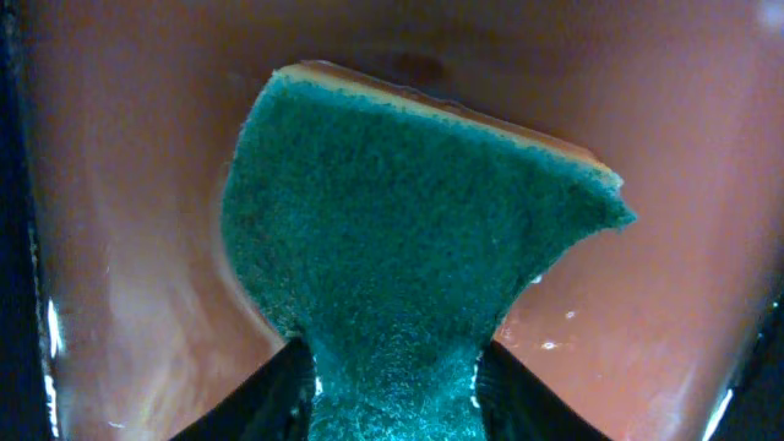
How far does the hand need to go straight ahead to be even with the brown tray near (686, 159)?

1.8 cm

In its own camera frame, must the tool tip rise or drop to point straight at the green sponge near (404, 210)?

up

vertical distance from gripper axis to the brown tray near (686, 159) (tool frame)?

up: 4.5 cm

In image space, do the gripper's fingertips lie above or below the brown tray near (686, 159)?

below

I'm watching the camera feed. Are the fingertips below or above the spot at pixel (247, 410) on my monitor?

above

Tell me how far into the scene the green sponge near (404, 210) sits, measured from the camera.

7.6 cm

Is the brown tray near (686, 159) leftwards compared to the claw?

nope

